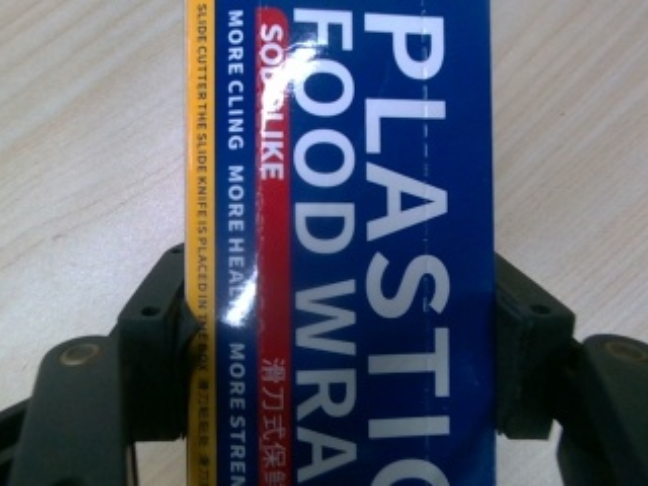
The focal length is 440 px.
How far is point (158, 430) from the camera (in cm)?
6.8
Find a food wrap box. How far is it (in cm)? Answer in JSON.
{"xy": [341, 244], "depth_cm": 6.4}
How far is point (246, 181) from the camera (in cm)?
6.4
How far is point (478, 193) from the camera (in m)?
0.07
